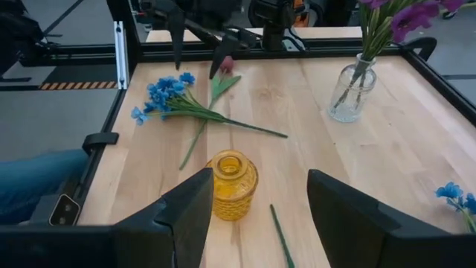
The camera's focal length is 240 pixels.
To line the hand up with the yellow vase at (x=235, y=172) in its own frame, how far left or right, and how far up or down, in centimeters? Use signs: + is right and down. (-1.5, 8.7)
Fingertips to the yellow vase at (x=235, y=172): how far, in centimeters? 18.0
